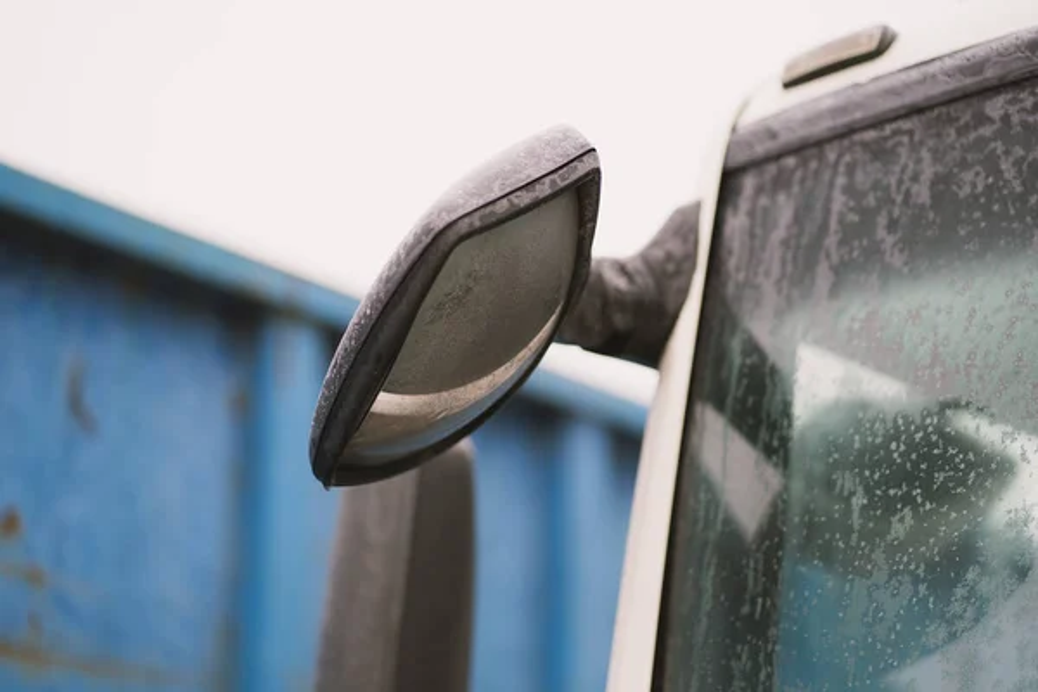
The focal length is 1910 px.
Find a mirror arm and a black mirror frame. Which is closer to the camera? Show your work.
Mirror arm: at (637, 294), depth ~ 174.6 cm
Black mirror frame: at (417, 277), depth ~ 129.5 cm
Compare the depths: 129.5 < 174.6
Answer: black mirror frame
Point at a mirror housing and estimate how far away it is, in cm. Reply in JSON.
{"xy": [459, 310], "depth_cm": 135.4}
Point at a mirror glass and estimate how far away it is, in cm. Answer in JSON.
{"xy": [474, 331], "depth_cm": 138.0}
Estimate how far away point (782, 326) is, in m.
1.656
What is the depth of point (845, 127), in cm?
170.1
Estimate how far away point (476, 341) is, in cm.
139.1
